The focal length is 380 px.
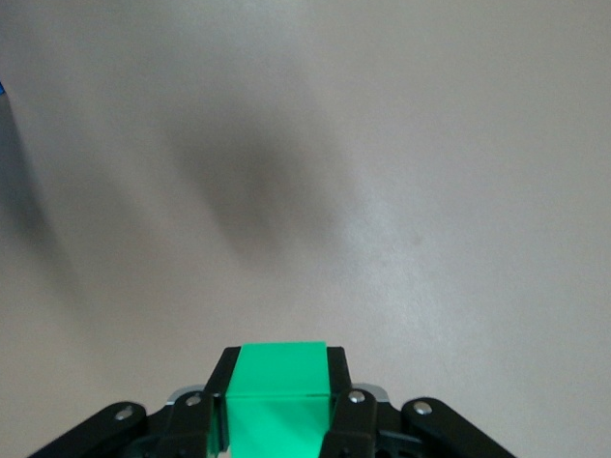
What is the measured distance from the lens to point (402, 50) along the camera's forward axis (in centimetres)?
29.1

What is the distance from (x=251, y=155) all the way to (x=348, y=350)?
0.18m

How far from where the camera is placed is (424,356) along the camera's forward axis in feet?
1.04

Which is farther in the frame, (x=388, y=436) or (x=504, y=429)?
(x=504, y=429)

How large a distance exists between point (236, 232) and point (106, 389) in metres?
0.19

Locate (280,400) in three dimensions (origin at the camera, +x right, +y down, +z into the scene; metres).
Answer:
(-0.008, 0.054, 0.116)

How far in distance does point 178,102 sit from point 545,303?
1.132 feet

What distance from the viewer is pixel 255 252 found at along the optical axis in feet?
1.03

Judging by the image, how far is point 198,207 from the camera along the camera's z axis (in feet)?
1.03

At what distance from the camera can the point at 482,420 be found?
1.047ft

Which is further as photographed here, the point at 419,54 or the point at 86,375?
the point at 86,375

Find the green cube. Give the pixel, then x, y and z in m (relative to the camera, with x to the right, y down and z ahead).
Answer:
(277, 399), at (-0.009, 0.053, 0.116)

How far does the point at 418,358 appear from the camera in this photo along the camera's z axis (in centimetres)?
31.7

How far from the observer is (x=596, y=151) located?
291mm

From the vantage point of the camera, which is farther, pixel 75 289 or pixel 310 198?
pixel 75 289

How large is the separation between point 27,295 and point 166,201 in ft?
0.51

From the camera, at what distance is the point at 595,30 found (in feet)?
0.92

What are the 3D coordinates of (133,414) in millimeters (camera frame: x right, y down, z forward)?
(-50, 54, 108)
